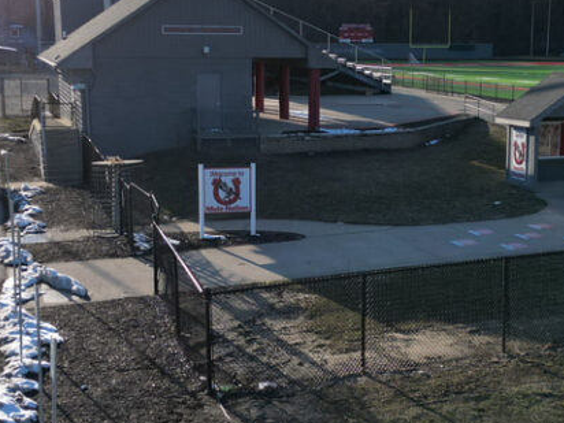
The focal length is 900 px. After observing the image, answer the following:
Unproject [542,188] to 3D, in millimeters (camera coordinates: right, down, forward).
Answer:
(8100, -723, 27627)

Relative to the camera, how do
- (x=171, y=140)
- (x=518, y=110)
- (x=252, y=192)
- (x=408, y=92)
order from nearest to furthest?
(x=252, y=192)
(x=518, y=110)
(x=171, y=140)
(x=408, y=92)

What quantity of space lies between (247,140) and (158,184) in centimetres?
493

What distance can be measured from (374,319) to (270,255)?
5291 mm

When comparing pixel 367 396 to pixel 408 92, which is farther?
pixel 408 92

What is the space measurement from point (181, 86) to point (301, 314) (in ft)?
60.5

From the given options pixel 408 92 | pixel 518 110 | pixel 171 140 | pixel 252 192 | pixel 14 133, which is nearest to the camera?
pixel 252 192

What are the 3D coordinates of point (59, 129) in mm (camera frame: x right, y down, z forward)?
(-7520, -2780, 31245)

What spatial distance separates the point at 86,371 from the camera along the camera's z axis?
1388 centimetres

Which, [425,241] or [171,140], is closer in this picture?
[425,241]

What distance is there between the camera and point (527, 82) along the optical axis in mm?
67692

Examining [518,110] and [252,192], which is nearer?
[252,192]

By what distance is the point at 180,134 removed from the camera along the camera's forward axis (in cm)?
3344

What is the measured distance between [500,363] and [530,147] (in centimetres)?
1487

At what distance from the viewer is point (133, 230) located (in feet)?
73.5

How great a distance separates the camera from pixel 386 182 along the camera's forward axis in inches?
1097

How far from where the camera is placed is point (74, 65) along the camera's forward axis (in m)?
31.5

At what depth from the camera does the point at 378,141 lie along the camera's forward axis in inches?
1327

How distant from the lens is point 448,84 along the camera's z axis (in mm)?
60320

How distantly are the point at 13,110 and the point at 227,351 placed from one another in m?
43.4

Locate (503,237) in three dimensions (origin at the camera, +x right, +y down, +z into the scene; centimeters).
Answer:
(545, 64, 2195)

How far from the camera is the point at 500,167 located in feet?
98.7

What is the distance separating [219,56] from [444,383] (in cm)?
2246
